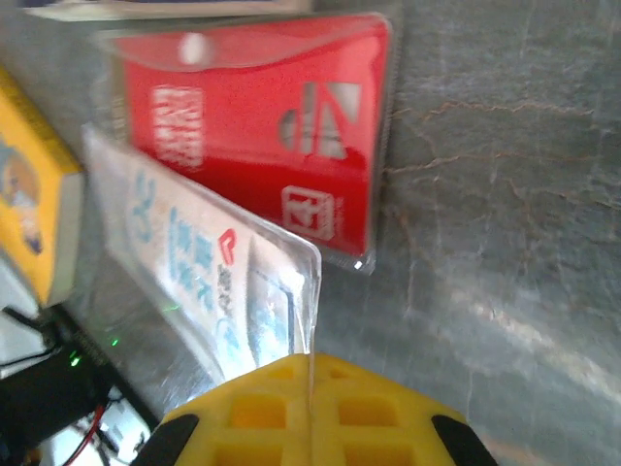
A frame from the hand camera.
Is the camera closer to the surface at column 216, row 406 than to the surface at column 431, row 128?
[1] No
[2] Yes

[2] Yes

Is the camera closer to the surface at column 570, row 382 than to the surface at column 402, row 406?
[1] Yes
[2] No

[2] No

Is the camera closer to the surface at column 520, row 220 than to the surface at column 154, row 403?
[1] No
[2] Yes

[2] Yes

